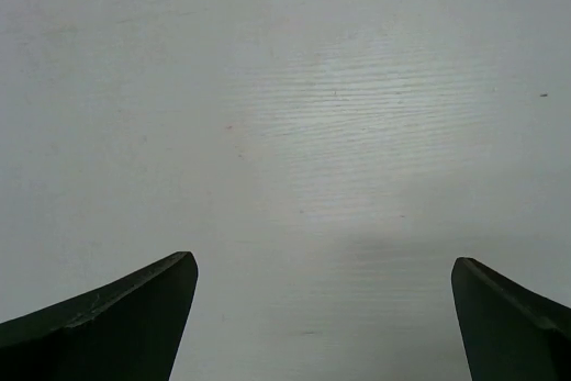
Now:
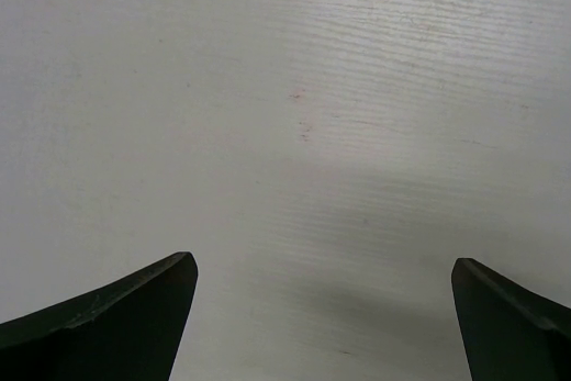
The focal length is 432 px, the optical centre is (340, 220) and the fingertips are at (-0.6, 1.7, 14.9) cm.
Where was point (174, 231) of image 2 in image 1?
[138, 242]
